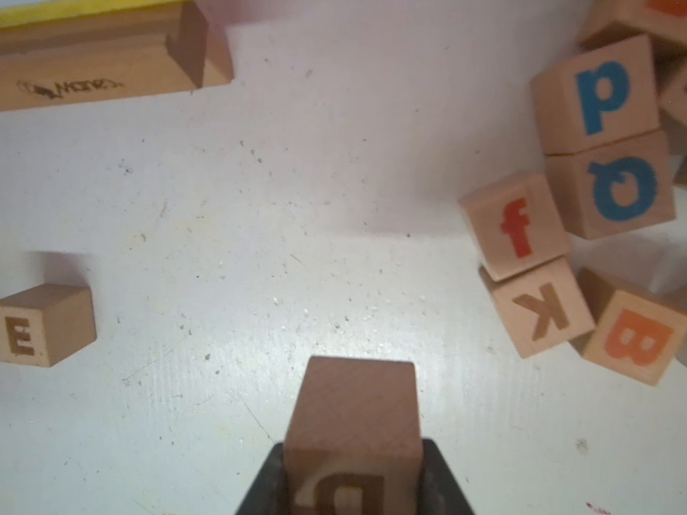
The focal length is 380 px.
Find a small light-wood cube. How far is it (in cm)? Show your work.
Location: (354, 447)
Endpoints: (284, 442), (422, 457)
Size in the image = sqrt((422 - 284)^2 + (457 - 442)^2) = 139 px
Actual size ≈ 2.9 cm
Distance = focal length * actual size / size in the image = 380 * 2.9 / 139 = 7.9 cm
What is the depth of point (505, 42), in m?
0.15
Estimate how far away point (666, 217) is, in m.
0.13
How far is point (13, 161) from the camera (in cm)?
20.1
